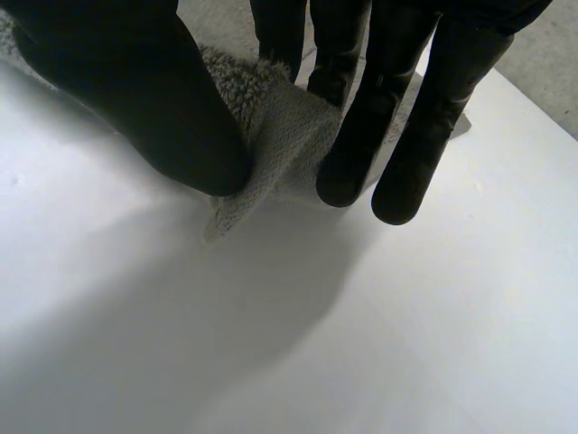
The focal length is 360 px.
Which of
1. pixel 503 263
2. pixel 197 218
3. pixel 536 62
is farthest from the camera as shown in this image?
pixel 536 62

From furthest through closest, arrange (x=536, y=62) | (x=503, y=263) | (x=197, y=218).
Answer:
(x=536, y=62), (x=503, y=263), (x=197, y=218)

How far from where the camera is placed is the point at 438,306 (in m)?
0.279

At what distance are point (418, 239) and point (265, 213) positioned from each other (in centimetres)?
13.7

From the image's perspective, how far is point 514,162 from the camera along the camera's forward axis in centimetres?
41.6

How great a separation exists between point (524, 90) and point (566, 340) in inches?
15.89

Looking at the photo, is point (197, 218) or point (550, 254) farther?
point (550, 254)

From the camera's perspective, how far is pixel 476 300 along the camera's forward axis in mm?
296

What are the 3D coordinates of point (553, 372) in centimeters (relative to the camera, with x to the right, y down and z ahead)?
(21.9, 12.9, 28.8)

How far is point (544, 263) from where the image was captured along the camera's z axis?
0.348 m

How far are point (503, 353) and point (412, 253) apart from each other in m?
0.104

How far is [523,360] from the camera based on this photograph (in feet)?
0.928

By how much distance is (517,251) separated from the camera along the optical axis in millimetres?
344

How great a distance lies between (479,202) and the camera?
35.8 cm

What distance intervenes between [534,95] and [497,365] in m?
0.459

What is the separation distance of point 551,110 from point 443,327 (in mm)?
457

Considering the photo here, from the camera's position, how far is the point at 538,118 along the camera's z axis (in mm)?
501

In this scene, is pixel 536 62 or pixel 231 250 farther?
pixel 536 62

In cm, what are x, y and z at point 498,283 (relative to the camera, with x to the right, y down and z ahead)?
(18.9, 6.2, 31.4)

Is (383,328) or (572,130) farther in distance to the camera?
(572,130)

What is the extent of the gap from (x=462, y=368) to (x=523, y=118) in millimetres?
382

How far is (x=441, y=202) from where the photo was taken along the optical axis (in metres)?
0.336

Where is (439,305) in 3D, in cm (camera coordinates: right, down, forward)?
(12.1, 7.2, 28.0)
